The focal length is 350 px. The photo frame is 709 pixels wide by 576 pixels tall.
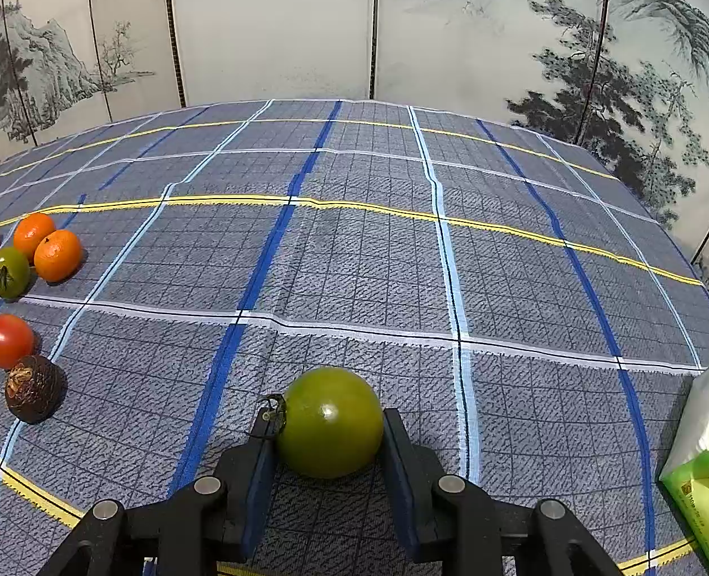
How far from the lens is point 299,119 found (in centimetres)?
39.5

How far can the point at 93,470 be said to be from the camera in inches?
3.74

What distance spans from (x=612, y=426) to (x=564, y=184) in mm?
289

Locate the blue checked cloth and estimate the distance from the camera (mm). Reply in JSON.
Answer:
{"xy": [329, 242], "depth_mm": 204}

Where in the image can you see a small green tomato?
(8, 271)

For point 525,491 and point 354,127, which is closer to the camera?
point 525,491

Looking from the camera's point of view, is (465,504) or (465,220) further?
(465,220)

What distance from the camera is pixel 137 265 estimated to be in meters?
0.18

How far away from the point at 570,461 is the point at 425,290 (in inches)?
4.34

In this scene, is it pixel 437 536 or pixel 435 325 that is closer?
pixel 437 536

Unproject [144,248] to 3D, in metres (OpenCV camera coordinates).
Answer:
(-0.136, -0.030, 0.197)

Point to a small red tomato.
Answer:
(8, 339)

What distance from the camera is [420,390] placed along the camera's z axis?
0.14 meters

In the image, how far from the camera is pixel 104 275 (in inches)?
7.01

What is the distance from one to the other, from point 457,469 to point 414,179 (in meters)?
0.23

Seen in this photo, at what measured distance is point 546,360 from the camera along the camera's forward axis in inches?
5.89

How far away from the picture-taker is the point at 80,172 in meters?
0.32

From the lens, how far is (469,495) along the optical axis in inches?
2.64

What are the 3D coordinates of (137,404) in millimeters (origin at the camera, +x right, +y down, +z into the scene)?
(-92, 47, 120)

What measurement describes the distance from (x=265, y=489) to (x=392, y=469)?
35 millimetres
